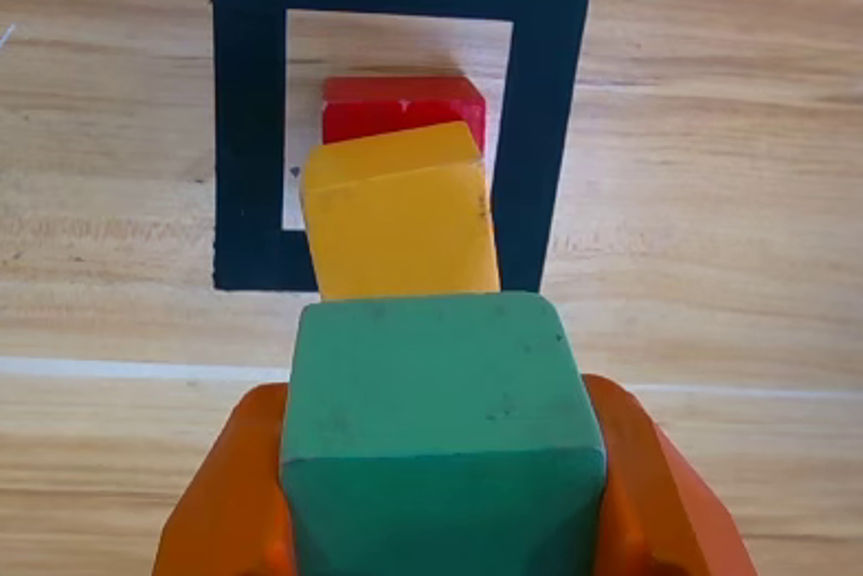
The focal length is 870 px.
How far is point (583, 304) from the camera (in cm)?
27.6
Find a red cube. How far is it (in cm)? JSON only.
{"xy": [359, 104], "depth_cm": 20.5}
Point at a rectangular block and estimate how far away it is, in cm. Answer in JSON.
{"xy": [440, 432], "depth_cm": 11.0}
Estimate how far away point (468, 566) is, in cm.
11.7
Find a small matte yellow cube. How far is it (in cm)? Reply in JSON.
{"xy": [396, 214], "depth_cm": 17.8}
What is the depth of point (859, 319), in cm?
28.3
